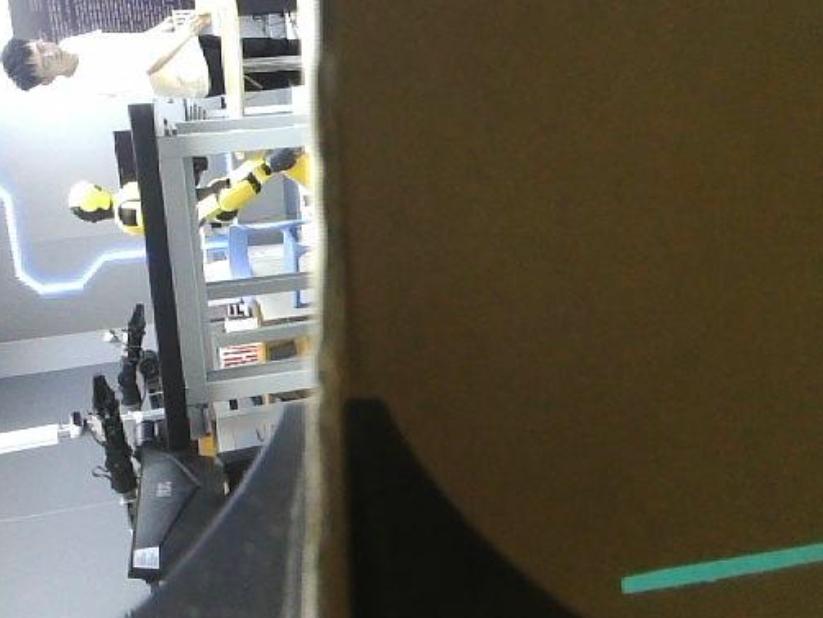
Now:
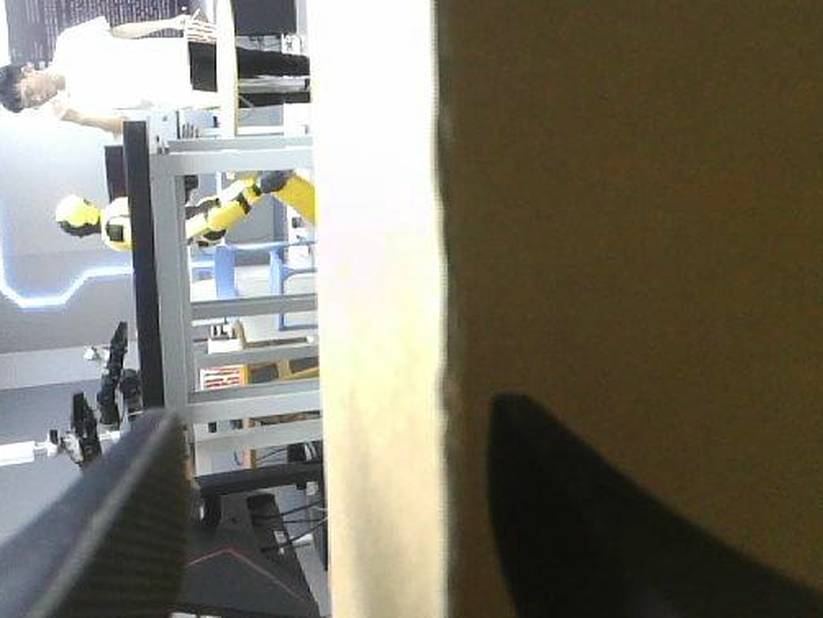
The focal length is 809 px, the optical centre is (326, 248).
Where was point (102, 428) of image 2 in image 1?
[124, 409]
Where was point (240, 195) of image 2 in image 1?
[250, 175]
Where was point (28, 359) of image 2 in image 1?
[48, 345]
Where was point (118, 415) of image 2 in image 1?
[140, 396]
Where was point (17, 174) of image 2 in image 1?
[28, 162]
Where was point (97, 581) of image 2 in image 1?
on the gripper
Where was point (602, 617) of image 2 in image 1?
on the gripper
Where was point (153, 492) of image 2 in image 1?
on the gripper
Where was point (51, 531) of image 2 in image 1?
on the gripper
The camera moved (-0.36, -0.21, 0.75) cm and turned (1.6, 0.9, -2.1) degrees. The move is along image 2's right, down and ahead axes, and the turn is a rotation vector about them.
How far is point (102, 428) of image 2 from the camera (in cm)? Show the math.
Same point in image 1: (124, 409)
Lens distortion: small
Without the rotation = (124, 409) rotated by (-1.6, -0.9, 2.1) degrees = (103, 425)
Parallax in y = 425 − 428 = -3 px, too small to triangulate
Depth ≈ 226.3 cm
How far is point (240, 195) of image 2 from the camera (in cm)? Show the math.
Same point in image 1: (250, 175)
Lens distortion: small
Without the rotation = (250, 175) rotated by (-1.6, -0.9, 2.1) degrees = (240, 195)
Parallax in x = 240 − 240 = 0 px, too small to triangulate
Depth ≈ 350.2 cm
